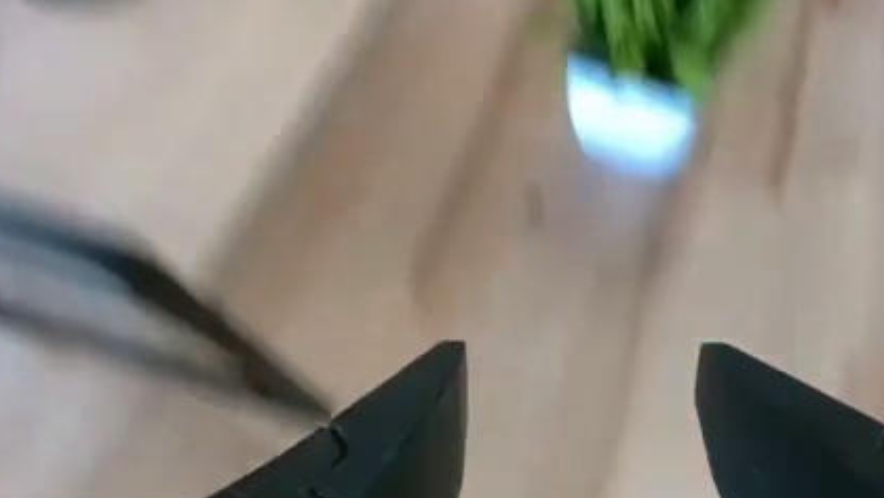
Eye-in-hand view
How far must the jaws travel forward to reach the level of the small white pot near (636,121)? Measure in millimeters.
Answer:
About 239 millimeters.
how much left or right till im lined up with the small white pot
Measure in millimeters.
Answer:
44 millimeters to the right.
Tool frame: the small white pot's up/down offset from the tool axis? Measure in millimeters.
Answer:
1 millimeter up.
